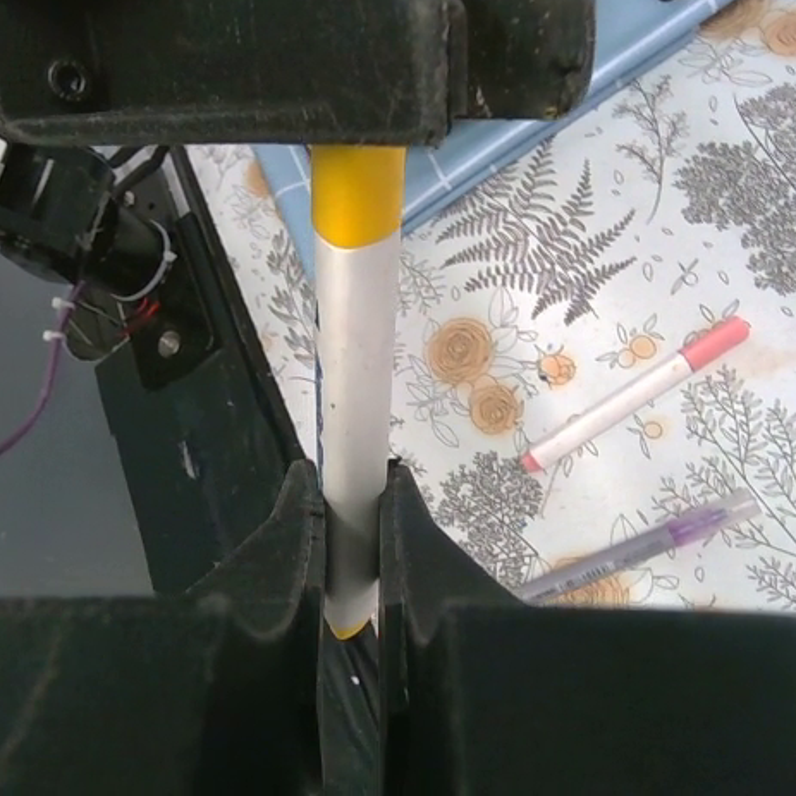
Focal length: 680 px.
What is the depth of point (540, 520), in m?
0.34
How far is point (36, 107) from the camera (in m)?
0.10
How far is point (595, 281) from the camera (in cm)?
36.1
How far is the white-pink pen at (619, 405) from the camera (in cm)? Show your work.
True size: about 12.4 cm
Endpoints: (524, 467), (745, 324)
Size in pixels = sqrt((745 - 524)^2 + (467 - 324)^2) = 263 px
Distance from the camera = focal length * true size / size in pixels = 680 * 12.4 / 263 = 32.1 cm
